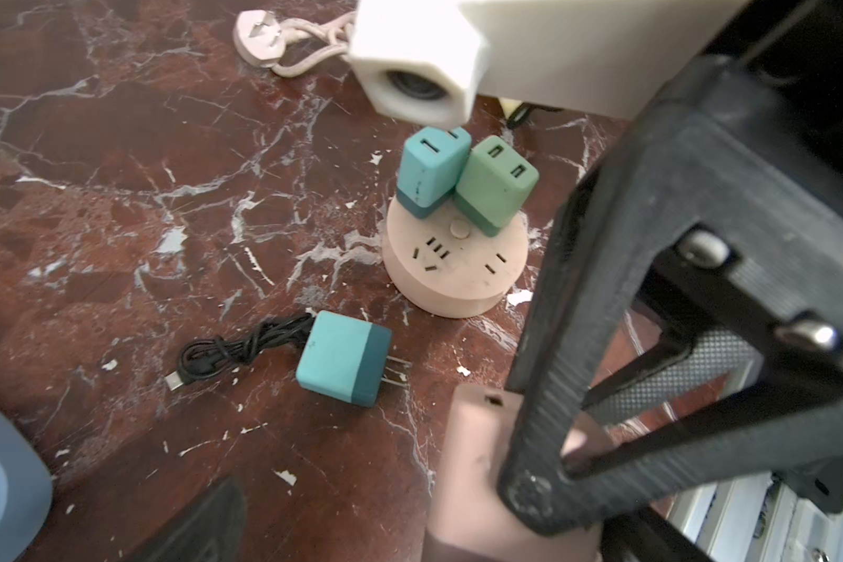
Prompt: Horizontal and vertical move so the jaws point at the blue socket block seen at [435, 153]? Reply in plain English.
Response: Jog 1.2 cm to the right and 6.4 cm up.

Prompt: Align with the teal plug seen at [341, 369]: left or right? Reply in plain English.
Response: Left.

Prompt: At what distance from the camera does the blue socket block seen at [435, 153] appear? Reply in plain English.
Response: 20.8 cm from the camera.

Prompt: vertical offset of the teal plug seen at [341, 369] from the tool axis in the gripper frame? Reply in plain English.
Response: In the gripper frame, the vertical correction needed to align with the teal plug seen at [341, 369] is 3.2 cm down.

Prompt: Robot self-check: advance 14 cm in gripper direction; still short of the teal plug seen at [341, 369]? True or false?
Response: False

